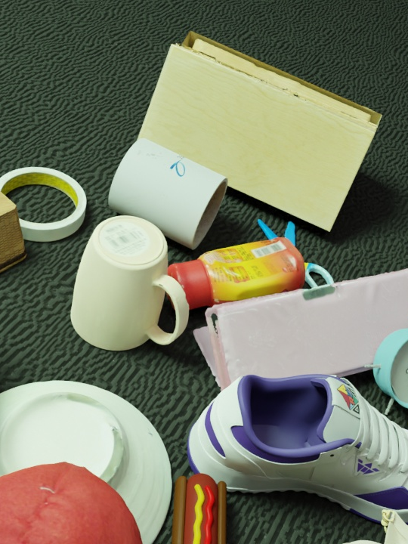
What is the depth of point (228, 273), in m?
0.659
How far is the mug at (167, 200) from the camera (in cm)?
74.2
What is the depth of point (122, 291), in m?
0.570
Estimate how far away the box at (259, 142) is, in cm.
82.2
